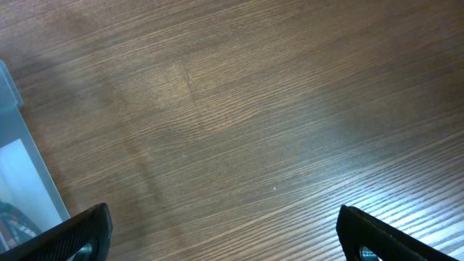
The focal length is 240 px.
Query: Must the end effector translate rightward to align with the plaid cloth near x=19, y=229? (Y/N)
Result: N
Query: What forward advance puts the fingertips level with the plaid cloth near x=19, y=229? Tell me briefly.
Result: 0.128 m in the pointing direction.
Query: Per the end effector's camera, does it need to go up or down to point at the plaid cloth near x=19, y=229? Tell me briefly.
Result: Shift down.
